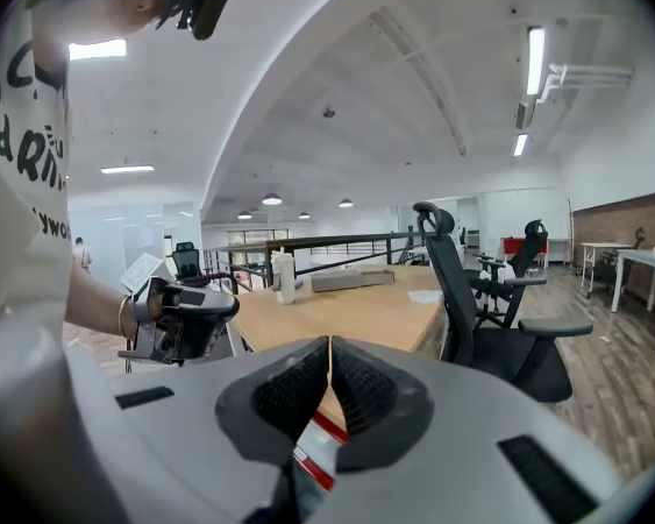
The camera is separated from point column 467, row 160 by 4.0 metres.
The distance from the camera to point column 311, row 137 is 3.6 metres.
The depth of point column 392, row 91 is 2.1 metres.
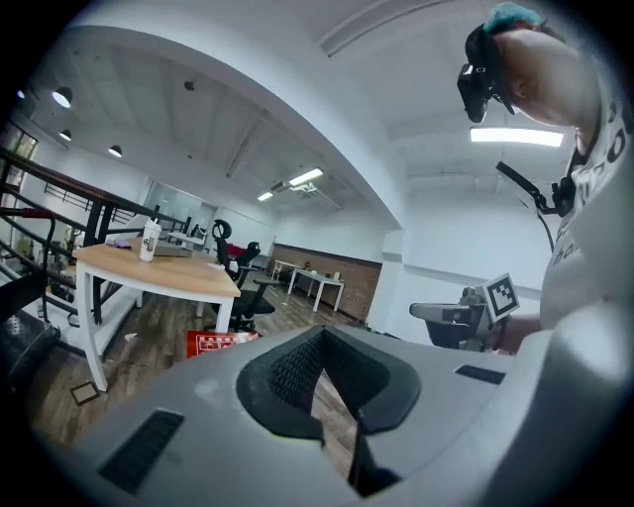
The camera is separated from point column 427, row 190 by 2.6 metres.
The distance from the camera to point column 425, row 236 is 2.5 metres.
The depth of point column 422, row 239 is 2.5 metres.
